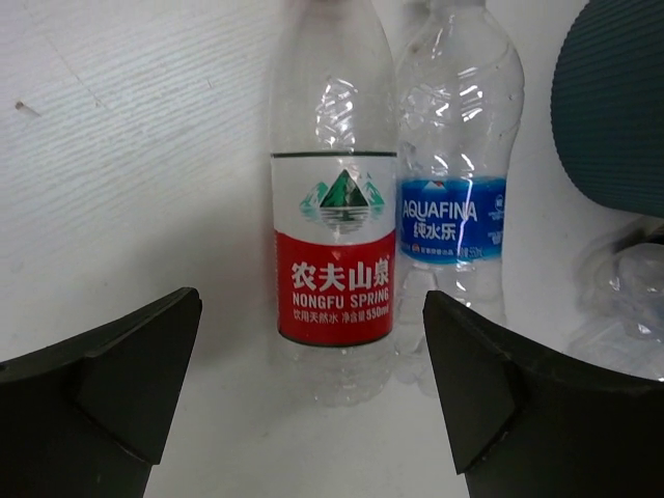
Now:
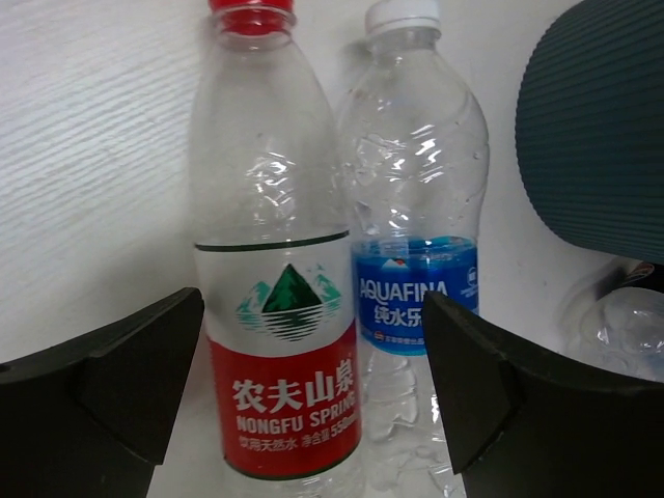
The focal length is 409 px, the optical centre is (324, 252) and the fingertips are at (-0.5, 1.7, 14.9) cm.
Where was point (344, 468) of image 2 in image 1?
[375, 352]
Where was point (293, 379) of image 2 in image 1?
[339, 264]
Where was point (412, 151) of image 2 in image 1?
[456, 93]
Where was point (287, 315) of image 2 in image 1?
[340, 211]
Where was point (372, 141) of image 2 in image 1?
[423, 90]
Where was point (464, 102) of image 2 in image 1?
[505, 50]
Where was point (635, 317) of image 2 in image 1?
[646, 266]
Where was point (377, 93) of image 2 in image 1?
[430, 44]
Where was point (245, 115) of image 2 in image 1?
[320, 53]
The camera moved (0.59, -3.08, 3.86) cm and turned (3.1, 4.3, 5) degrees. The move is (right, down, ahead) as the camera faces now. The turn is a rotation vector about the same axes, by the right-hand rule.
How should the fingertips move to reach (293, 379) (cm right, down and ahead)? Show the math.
In image 1: (339, 264)
Lens distortion: small
Without the rotation = (339, 264) rotated by (-3.1, -4.3, -5) degrees = (310, 286)
Shift in y = 286 - 379 = -93 px
Pixels from centre = 286 - 252 = 34 px
Depth = (focal length * move down - pixels from centre * move ahead) / shift = (409 * (-3.08) - 34 * 3.86) / (-93) = (-1259.72 - 131.24) / (-93) = -1390.96 / (-93) = 15.0 cm
Right of the camera = (x - centre x) * depth / focal length = (293 - 324) * 15.0 / 409 = -1.1 cm
Down from the camera = (y - centre y) * depth / focal length = (379 - 252) * 15.0 / 409 = 4.7 cm
From the fingertips = (right, down, depth) - fingertips = (-1.1, 4.7, 15.0) - (-0.5, 1.7, 14.9) = (-0.6, 3.0, 0.1) cm
If I closed now, would that point be between the fingertips? no
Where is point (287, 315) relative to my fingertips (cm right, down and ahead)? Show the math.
In image 1: (340, 211)
Lens distortion: small
Without the rotation = (340, 211) rotated by (-3.1, -4.3, -5) degrees = (307, 233)
Shift in y = 233 - 315 = -82 px
Pixels from centre = 233 - 252 = -19 px
Depth = (focal length * move down - pixels from centre * move ahead) / shift = (409 * (-3.08) - (-19) * 3.86) / (-82) = (-1259.72 - (-73.34)) / (-82) = -1186.38 / (-82) = 14.5 cm
Right of the camera = (x - centre x) * depth / focal length = (287 - 324) * 14.5 / 409 = -1.3 cm
Down from the camera = (y - centre y) * depth / focal length = (315 - 252) * 14.5 / 409 = 2.2 cm
From the fingertips = (right, down, depth) - fingertips = (-1.3, 2.2, 14.5) - (-0.5, 1.7, 14.9) = (-0.8, 0.5, -0.4) cm
If I closed now, would that point be between the fingertips? yes
